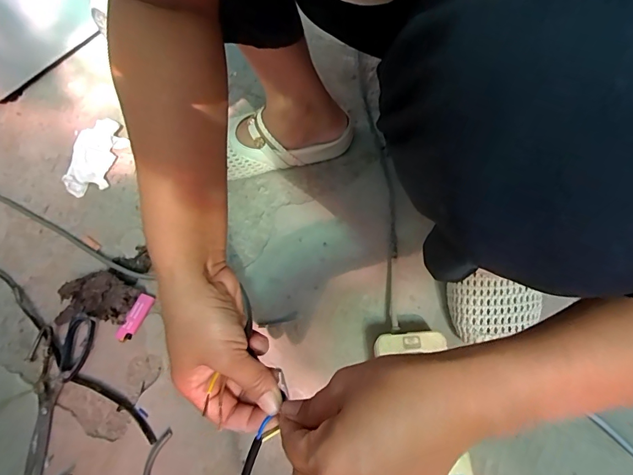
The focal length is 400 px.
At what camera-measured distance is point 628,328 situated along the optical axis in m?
0.202

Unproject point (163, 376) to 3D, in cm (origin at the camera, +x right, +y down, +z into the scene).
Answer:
(-18.1, 16.4, 48.0)

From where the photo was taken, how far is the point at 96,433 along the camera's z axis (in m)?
0.456

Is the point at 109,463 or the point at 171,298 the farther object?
the point at 109,463

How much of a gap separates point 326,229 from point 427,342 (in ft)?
0.653

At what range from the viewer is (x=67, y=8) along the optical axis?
761 mm

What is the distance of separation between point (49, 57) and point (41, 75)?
38mm

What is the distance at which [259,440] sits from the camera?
290 millimetres

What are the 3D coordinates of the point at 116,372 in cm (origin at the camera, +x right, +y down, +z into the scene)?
(-24.1, 16.2, 48.9)

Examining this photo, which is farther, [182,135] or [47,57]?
[47,57]

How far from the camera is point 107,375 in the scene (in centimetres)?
48.7

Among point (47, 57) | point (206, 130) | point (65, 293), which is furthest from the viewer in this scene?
point (47, 57)

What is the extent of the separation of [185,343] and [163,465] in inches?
9.69

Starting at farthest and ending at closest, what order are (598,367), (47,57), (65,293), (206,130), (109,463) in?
1. (47,57)
2. (65,293)
3. (109,463)
4. (206,130)
5. (598,367)

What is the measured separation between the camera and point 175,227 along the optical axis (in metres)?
0.281

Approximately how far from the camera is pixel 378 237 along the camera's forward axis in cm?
53.0

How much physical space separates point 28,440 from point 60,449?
4.0 cm

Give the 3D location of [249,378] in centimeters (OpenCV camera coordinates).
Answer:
(-4.7, 9.8, 28.2)

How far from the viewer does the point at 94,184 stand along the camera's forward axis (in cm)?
63.3

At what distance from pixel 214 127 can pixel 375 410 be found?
22.9 cm

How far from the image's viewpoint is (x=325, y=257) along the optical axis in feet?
1.740

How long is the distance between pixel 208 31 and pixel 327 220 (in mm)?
301

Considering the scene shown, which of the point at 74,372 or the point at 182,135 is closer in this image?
the point at 182,135
